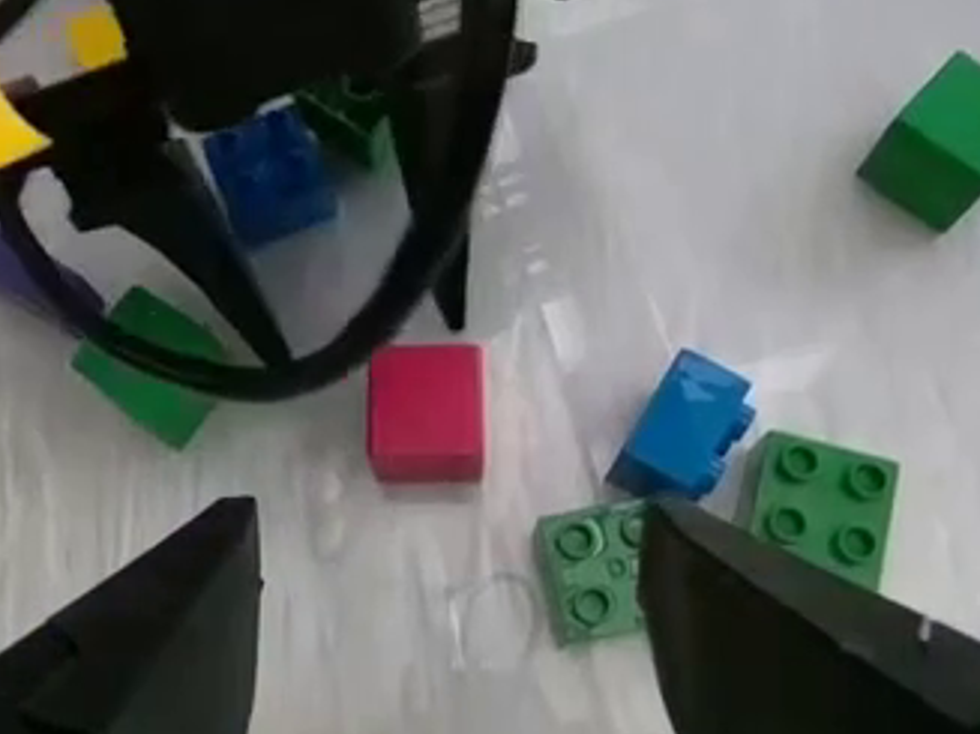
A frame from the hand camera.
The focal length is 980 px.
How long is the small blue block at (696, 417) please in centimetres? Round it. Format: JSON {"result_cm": 4}
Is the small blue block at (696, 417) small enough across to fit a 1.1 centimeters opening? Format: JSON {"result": false}
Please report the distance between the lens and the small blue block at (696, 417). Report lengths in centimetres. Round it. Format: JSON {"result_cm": 24}
